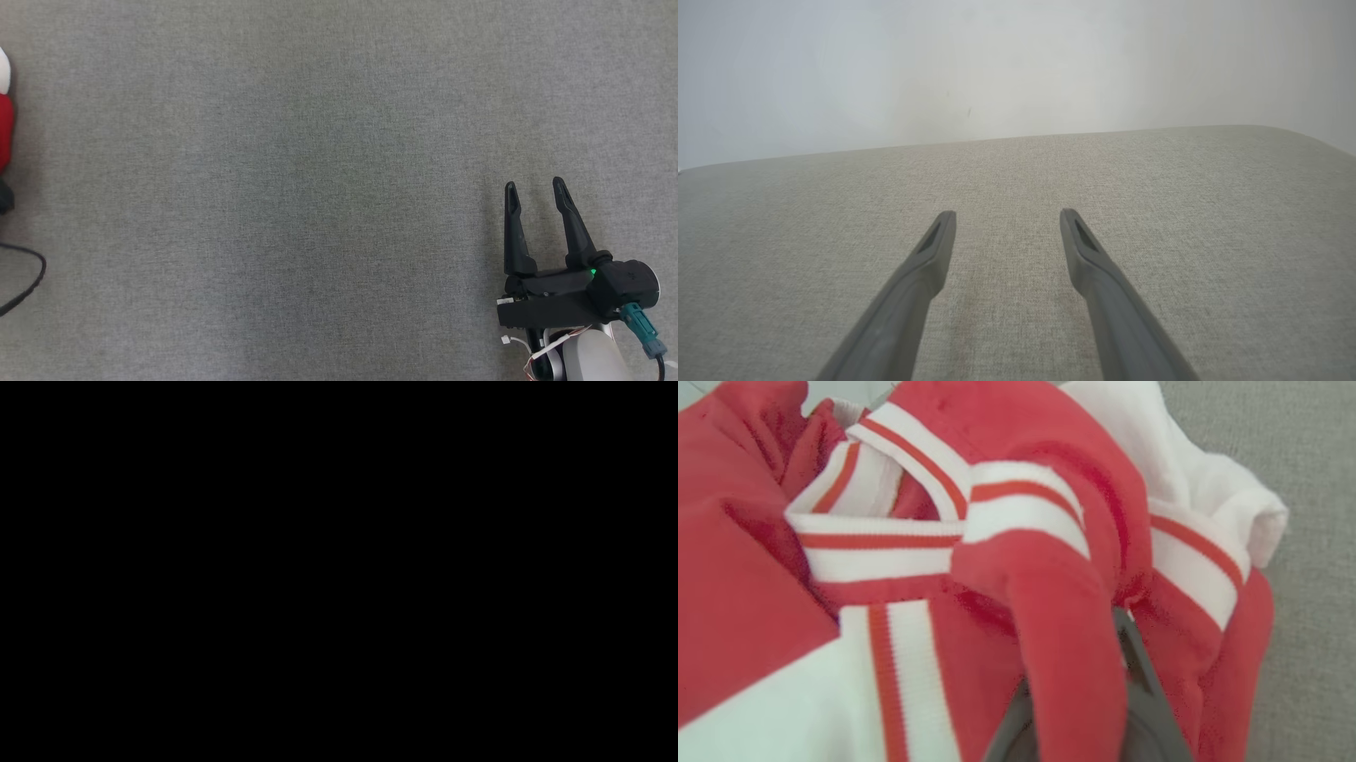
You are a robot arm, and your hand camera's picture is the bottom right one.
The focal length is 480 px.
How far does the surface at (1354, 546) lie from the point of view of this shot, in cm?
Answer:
Estimated at 13.5 centimeters.
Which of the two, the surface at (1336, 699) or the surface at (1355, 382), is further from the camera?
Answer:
Farther: the surface at (1355, 382)
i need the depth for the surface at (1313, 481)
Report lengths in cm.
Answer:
Roughly 15.7 centimeters.
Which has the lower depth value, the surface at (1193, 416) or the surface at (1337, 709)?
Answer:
The surface at (1337, 709), it seems.
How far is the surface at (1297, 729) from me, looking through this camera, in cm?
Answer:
Looks like 11.2 centimeters.
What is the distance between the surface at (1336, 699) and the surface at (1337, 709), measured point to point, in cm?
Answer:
Looks like 0.3 centimeters.
